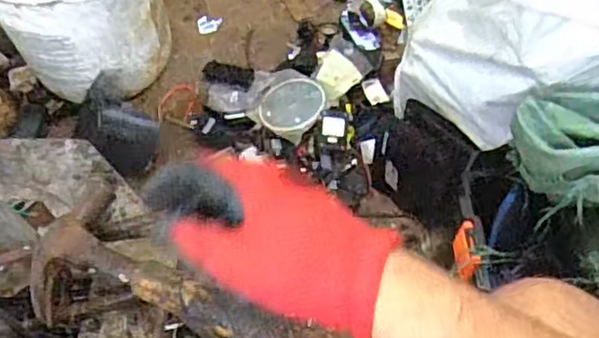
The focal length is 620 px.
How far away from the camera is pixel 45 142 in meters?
0.647

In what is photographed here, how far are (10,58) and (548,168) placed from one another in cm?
96.7

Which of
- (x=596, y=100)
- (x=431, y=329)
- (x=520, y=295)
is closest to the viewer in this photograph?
(x=431, y=329)

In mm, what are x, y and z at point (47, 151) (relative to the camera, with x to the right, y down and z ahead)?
(-264, -19, 640)

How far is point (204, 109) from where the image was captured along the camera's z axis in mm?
1062

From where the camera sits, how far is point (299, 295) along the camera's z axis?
12.22 inches

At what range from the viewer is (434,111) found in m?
0.876

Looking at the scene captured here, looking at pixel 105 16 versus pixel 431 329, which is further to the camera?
pixel 105 16

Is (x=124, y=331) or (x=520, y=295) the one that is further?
(x=124, y=331)

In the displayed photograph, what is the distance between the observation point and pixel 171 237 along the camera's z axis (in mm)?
340

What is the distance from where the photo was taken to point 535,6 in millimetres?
623

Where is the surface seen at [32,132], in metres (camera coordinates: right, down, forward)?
(-0.464, -0.064, 1.064)

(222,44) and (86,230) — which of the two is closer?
(86,230)

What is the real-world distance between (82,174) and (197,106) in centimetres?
50.3

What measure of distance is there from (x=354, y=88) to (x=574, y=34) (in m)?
0.470

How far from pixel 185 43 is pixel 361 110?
37.6cm

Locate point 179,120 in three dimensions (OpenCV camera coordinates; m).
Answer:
(-0.220, -0.089, 1.127)

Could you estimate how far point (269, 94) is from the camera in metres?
1.103

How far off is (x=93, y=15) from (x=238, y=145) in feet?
1.028

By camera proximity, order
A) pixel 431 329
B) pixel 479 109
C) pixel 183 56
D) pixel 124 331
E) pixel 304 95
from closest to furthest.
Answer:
pixel 431 329 → pixel 124 331 → pixel 479 109 → pixel 304 95 → pixel 183 56

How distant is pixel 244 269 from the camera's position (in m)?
0.318

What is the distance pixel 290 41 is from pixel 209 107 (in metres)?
0.215

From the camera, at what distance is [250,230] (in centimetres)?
32.3
